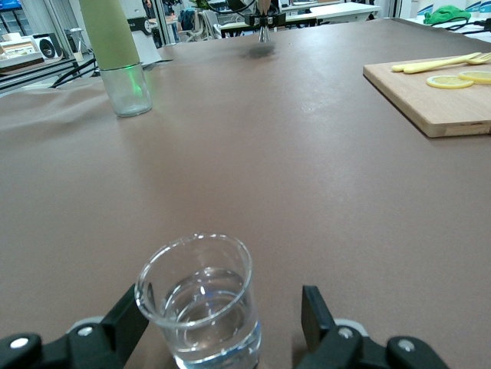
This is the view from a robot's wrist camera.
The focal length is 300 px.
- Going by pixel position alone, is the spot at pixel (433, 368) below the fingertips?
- Yes.
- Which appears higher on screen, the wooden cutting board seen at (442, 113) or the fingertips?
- In the picture, the wooden cutting board seen at (442, 113) appears higher than the fingertips.
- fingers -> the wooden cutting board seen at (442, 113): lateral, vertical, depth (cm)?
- 24 centimetres right, 12 centimetres up and 19 centimetres forward, relative to the hand.
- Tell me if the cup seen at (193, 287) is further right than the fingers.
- No.
